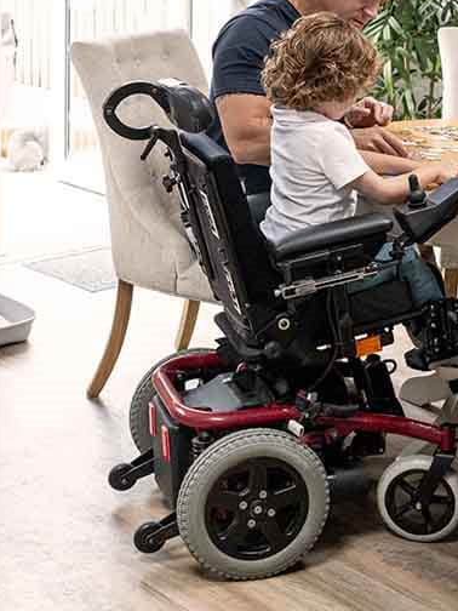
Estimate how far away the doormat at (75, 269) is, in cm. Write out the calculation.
Opposite edges: (24, 266), (109, 250)
Physical size: about 30.1 cm
Size in the image = sqrt((109 - 24)^2 + (266 - 250)^2) = 86 px
Focal length: about 1430 px
Depth = focal length * physical size / size in the image = 1430 * 30.1 / 86 = 500.5 cm
